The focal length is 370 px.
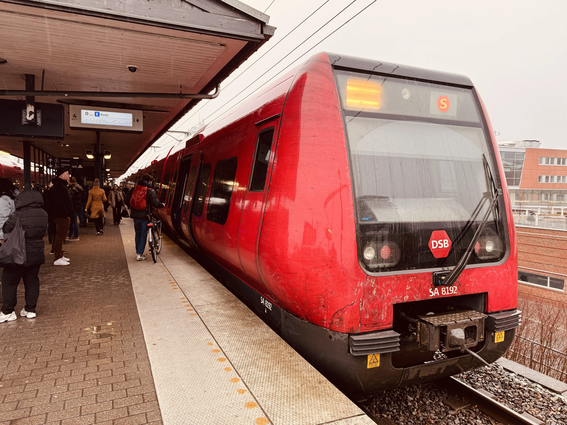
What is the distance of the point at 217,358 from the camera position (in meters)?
3.26

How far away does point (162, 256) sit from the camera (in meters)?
8.24

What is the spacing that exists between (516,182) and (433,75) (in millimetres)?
51578

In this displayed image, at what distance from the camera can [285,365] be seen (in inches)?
123

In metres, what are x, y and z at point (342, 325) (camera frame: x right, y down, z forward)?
(0.45, 0.86, 2.79)

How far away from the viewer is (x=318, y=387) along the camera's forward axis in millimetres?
2812

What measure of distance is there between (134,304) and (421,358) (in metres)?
3.60

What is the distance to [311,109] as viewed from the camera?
3.03 meters

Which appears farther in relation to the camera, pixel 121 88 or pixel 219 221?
pixel 121 88

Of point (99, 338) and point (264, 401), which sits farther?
point (99, 338)

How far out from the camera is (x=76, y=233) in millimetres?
10797

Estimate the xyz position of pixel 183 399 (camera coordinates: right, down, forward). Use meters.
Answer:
(-0.72, 1.34, 2.64)

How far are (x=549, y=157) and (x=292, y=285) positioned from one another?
58442 mm

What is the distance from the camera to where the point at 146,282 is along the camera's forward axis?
5.92 m

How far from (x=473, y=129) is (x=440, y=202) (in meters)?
0.89

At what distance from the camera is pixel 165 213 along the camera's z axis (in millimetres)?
10289

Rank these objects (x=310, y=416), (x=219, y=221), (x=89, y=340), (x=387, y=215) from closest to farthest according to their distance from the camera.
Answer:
(x=310, y=416)
(x=387, y=215)
(x=89, y=340)
(x=219, y=221)

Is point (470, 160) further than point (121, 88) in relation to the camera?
No

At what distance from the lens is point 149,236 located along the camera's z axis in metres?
7.60

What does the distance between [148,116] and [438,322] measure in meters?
8.46

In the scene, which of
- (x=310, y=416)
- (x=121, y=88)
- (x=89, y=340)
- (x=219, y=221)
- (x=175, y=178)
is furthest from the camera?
(x=175, y=178)

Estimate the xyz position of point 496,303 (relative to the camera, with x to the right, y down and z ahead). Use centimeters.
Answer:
(191, 81, 328)

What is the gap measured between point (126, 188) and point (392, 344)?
34.9 m
